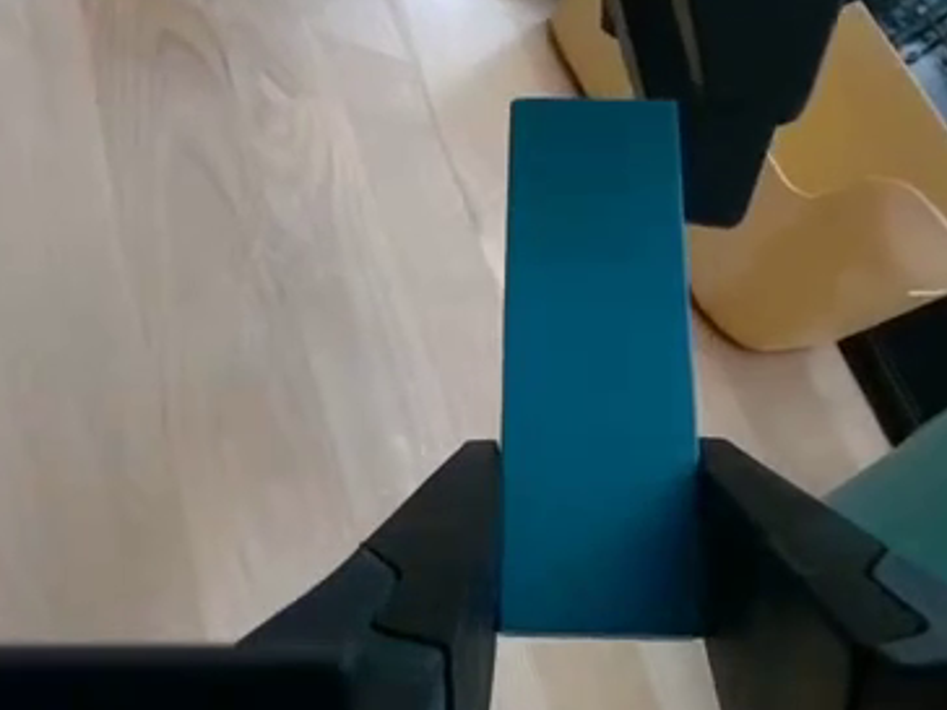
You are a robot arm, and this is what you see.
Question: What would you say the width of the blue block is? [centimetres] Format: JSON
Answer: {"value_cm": 2.2}

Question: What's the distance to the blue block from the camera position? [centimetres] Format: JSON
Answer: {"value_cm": 9.3}

